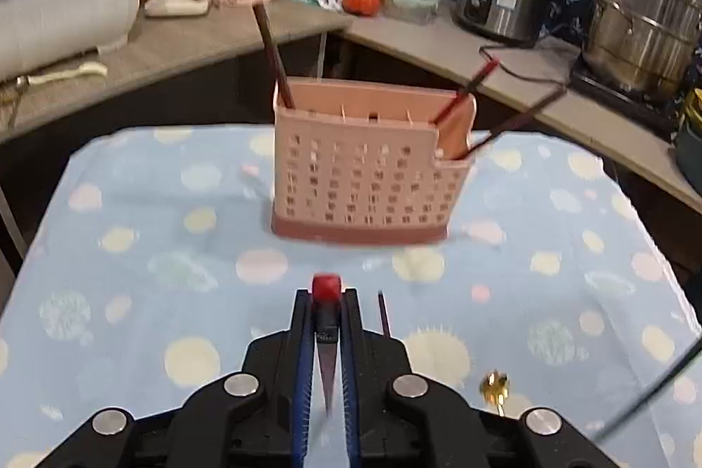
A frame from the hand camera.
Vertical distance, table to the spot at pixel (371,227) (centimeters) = 1.6
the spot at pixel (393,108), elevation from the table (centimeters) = 11.8
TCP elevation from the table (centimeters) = 20.4
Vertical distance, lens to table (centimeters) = 31.5
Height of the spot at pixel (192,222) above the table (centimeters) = 0.0
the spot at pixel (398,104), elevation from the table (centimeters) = 12.4
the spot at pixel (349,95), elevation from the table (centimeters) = 12.9
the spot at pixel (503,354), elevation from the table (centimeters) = 0.0
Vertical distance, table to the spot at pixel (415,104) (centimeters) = 12.6
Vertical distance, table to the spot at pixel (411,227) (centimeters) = 1.6
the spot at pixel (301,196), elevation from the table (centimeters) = 4.8
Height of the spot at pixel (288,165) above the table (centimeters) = 8.2
